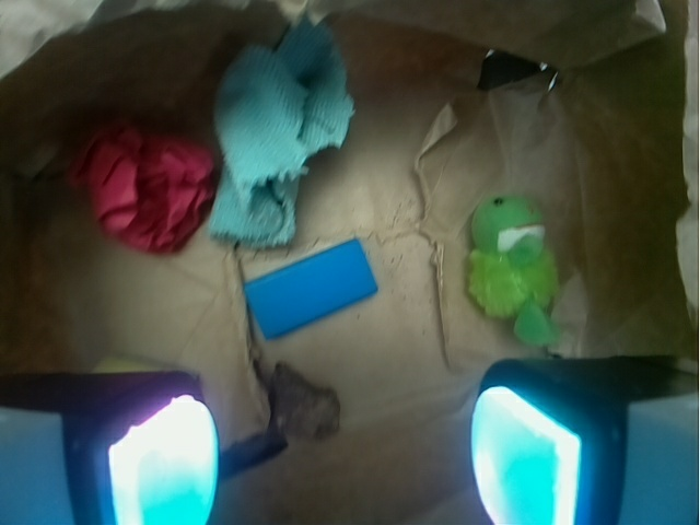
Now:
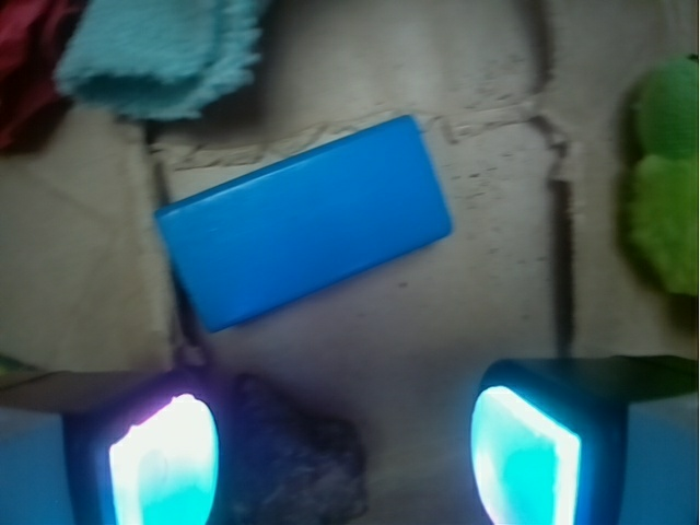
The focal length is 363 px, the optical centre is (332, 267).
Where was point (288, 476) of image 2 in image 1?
[305, 400]
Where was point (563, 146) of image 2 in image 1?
[435, 245]
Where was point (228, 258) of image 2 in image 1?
[276, 305]
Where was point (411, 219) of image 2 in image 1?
[358, 285]
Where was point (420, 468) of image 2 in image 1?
[371, 413]
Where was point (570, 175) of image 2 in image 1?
[436, 260]
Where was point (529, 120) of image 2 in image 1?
[418, 233]
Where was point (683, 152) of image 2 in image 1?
[484, 251]
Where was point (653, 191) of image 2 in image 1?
[474, 268]
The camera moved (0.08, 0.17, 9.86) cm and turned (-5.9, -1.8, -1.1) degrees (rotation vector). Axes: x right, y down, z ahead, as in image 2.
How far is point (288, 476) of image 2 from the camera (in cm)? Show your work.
Match in image 1: (305, 400)
Lens distortion: small
Corrected for the turn = (305, 400) rotated by (5.9, 1.8, 1.1) degrees = (315, 358)
Shift in y = 358 - 476 = -118 px
Pixels from centre = 358 - 267 = 91 px
Depth = (focal length · move down - pixels from centre · move ahead) / shift = (363 · 0.17 - 91 · 9.86) / (-118) = (61.71 - 897.26) / (-118) = -835.55 / (-118) = 7.1 cm
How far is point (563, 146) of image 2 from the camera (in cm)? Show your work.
Match in image 1: (435, 245)
Lens distortion: too large to triangulate
Estimated depth ≈ 9.3 cm
